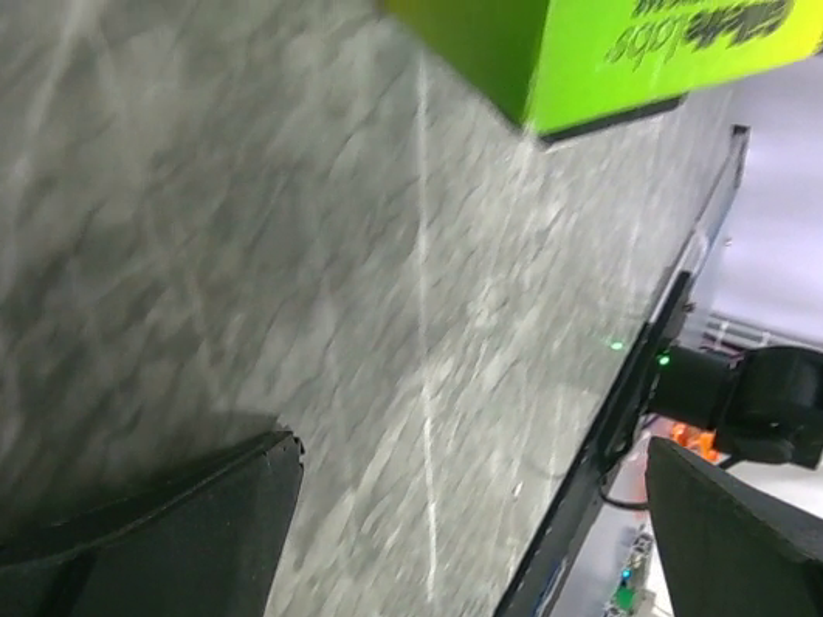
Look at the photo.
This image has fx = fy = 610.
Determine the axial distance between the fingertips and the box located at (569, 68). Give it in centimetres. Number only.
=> 2.6
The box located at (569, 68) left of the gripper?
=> no
